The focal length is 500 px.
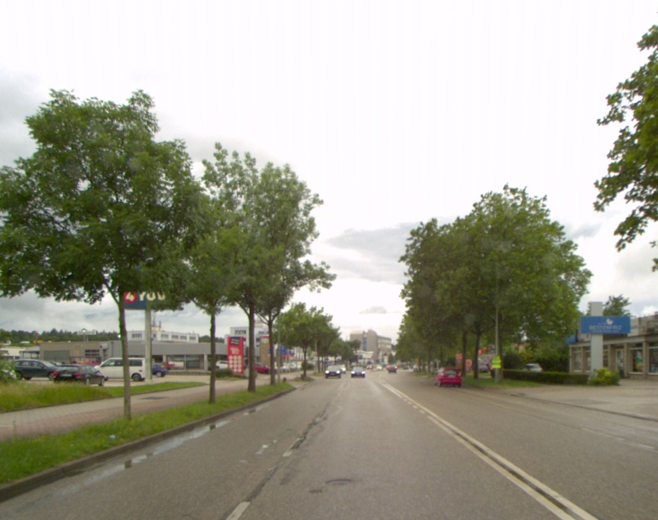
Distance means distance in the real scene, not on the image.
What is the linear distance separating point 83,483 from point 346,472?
4.18m

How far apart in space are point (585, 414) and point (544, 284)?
1930 cm

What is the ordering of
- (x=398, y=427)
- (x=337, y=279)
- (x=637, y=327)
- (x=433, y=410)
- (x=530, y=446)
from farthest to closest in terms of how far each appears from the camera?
(x=637, y=327)
(x=337, y=279)
(x=433, y=410)
(x=398, y=427)
(x=530, y=446)

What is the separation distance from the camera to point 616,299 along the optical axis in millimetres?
56418

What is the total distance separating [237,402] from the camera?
19.9m

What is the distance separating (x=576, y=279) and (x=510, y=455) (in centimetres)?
3290

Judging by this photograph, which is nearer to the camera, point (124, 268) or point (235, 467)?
point (235, 467)

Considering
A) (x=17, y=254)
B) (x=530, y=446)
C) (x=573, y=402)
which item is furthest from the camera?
(x=573, y=402)

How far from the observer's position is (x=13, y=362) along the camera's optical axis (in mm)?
23543

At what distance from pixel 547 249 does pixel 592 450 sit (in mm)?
28279

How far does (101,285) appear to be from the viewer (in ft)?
36.0

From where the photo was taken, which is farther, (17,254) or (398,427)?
(398,427)

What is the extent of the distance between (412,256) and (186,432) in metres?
31.5

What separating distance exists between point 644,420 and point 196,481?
13668 mm

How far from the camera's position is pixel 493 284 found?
36304 millimetres

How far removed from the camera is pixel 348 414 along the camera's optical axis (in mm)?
16352

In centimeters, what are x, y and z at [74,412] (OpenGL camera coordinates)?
(-842, -510, -1668)

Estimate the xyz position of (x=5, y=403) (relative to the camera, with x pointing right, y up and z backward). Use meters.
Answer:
(-10.41, -4.65, -16.42)

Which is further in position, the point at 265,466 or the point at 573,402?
the point at 573,402

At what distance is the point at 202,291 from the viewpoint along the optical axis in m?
17.1

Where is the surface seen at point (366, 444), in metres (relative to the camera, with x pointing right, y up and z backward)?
(0.76, -3.73, -9.73)

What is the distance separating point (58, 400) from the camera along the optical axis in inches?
747

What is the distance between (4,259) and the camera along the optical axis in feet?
37.0
